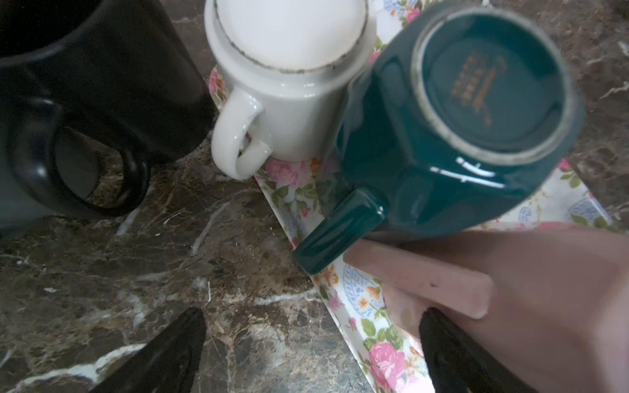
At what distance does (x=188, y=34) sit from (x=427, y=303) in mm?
252

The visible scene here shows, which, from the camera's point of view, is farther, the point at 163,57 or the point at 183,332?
the point at 163,57

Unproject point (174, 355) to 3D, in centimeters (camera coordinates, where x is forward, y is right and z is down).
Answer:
(7.5, -4.7, 5.1)

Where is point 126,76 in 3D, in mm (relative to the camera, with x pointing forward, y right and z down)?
(99, -83, -51)

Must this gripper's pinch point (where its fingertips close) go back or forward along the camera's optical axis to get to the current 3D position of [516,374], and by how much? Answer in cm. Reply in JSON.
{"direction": "back", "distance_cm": 3.2}

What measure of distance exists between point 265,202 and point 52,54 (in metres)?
0.118

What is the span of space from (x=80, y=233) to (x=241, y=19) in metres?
0.174

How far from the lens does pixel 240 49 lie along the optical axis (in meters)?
0.093

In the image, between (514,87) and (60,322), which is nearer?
(514,87)

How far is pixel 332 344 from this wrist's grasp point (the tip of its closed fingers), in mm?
76

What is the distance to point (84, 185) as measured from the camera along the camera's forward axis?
150 mm

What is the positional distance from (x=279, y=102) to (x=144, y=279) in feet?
0.481

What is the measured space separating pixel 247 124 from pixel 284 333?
130 millimetres

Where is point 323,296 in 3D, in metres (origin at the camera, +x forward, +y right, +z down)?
(0.152, 0.008, 0.064)

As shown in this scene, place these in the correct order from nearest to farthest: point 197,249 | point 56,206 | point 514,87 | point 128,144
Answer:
point 514,87 < point 56,206 < point 128,144 < point 197,249

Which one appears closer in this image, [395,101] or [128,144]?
[395,101]

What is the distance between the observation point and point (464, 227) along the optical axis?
0.238 ft

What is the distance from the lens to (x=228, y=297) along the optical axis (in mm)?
153

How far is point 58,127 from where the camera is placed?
0.301 ft

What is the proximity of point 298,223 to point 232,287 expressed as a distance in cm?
6.2

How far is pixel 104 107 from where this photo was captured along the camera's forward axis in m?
0.103

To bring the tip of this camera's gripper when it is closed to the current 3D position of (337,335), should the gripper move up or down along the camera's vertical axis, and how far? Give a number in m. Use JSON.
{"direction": "down", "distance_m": 0.040}

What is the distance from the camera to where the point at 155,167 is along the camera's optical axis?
6.55 inches

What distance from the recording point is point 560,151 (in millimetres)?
59

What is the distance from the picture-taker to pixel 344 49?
0.316 feet

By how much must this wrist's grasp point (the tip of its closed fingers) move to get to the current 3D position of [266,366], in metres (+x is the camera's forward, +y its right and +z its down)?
(0.053, -0.030, 0.056)

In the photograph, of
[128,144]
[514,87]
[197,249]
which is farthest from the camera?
[197,249]
